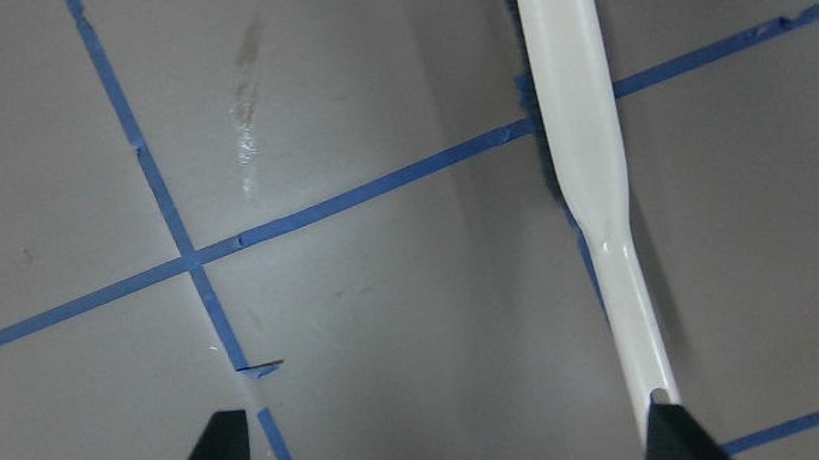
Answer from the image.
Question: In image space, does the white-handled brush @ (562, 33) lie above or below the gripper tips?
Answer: above

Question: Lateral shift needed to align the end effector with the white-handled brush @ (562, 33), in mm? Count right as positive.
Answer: 75

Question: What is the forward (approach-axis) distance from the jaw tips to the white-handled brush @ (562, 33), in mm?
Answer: 198

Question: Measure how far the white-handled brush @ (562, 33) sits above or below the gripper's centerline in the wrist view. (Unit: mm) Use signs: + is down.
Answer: -119

